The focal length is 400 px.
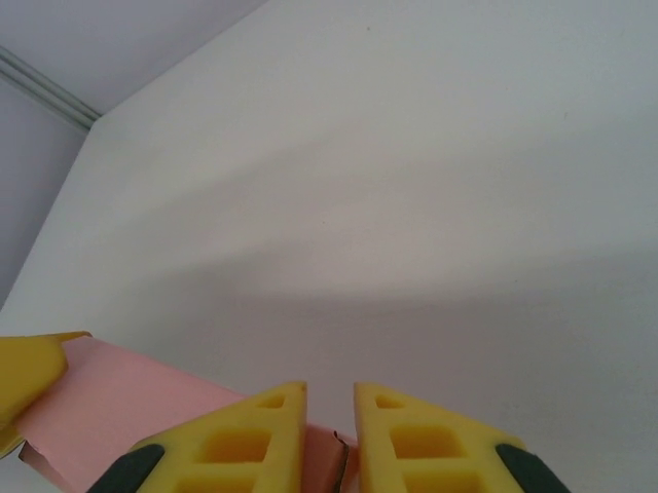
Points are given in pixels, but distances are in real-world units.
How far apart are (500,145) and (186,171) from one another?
324 mm

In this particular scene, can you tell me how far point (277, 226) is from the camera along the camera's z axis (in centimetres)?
29.5

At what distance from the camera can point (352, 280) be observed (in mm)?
233

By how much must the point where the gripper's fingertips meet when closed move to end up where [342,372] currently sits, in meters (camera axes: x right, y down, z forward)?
(0.005, 0.030, 0.116)

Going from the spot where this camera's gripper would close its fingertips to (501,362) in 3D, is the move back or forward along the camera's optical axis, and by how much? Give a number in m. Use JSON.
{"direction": "forward", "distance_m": 0.075}

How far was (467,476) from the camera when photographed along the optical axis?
5.8cm

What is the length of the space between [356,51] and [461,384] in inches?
11.04

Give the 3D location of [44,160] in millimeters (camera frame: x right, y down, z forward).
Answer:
(-505, -151, 702)

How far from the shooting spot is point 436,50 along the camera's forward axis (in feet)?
0.919

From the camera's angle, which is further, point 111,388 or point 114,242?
point 114,242

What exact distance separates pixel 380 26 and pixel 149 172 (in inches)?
12.43

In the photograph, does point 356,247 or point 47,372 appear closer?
point 47,372

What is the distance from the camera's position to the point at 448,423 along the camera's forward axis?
0.071m

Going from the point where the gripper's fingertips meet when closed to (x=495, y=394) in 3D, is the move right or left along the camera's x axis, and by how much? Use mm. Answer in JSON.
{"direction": "right", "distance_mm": 66}

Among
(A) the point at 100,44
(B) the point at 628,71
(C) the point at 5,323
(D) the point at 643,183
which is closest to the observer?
(D) the point at 643,183

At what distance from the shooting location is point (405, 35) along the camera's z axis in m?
0.309

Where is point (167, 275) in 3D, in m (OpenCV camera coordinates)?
(-0.145, 0.026, 0.355)

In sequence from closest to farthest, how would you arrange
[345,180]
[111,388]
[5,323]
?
1. [111,388]
2. [345,180]
3. [5,323]

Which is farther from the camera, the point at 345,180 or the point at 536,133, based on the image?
the point at 345,180

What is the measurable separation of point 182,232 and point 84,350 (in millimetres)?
228

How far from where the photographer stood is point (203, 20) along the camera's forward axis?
0.587 m

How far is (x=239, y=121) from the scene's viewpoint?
40.6cm

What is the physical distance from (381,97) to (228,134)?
181 mm

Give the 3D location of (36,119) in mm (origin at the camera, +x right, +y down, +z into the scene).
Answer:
(-521, -224, 703)

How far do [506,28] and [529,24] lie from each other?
0.56 inches

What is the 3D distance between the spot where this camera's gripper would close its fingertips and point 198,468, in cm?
4.1

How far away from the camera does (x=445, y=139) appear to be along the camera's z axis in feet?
0.787
